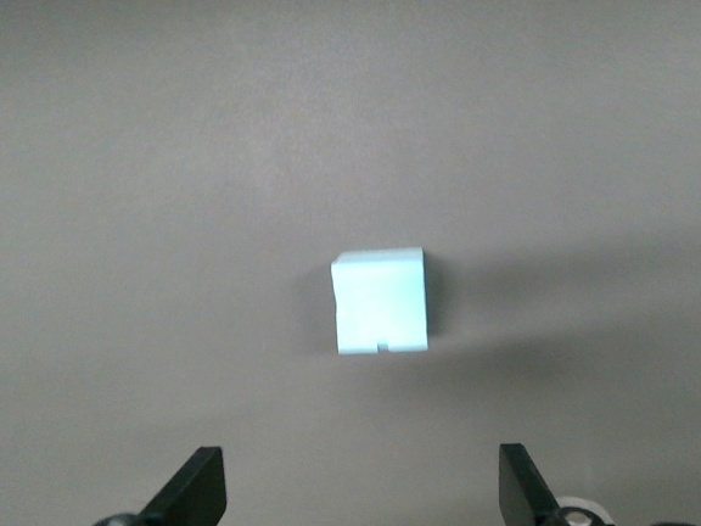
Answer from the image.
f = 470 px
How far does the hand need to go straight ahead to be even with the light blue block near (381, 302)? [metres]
0.158 m

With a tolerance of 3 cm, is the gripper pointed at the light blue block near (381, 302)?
no

